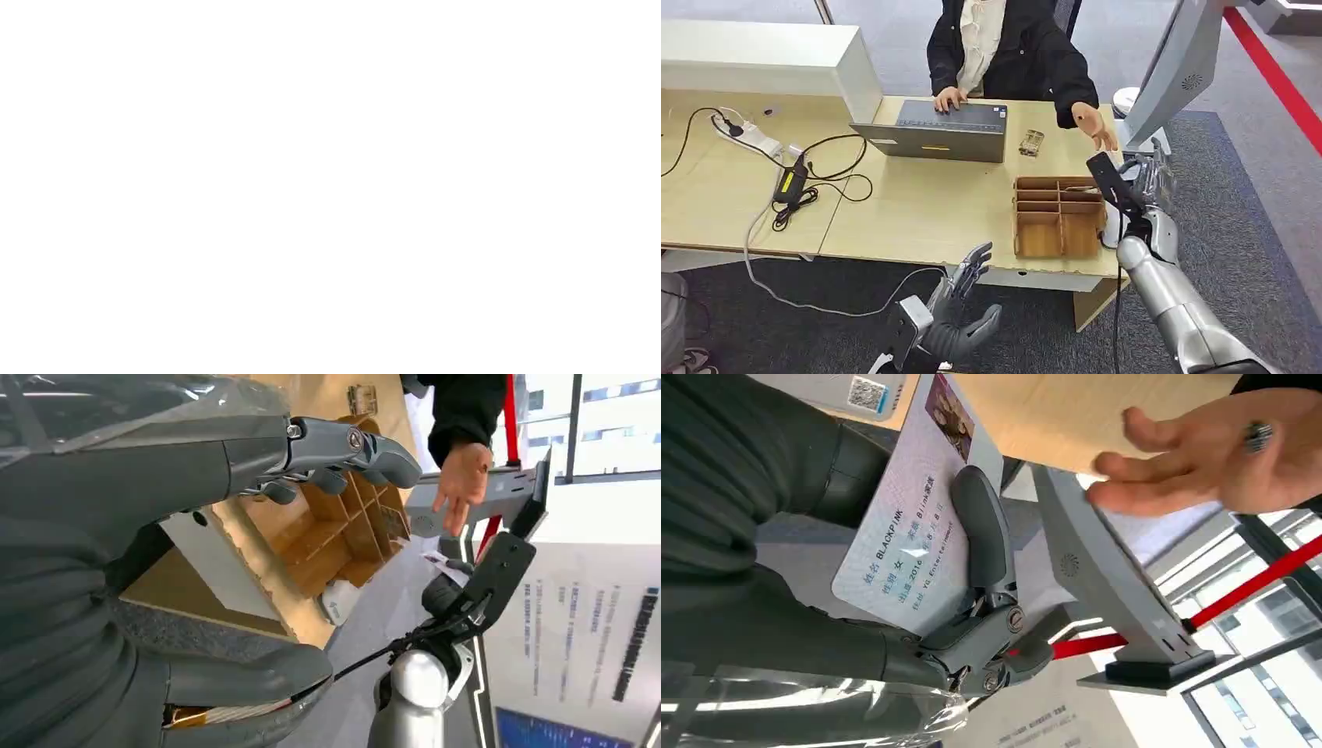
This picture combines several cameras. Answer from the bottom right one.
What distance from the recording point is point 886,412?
0.258 m

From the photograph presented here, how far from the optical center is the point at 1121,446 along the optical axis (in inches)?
17.48

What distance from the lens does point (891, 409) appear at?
10.19 inches

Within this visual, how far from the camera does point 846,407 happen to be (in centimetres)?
24.3

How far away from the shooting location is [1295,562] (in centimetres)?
110.5
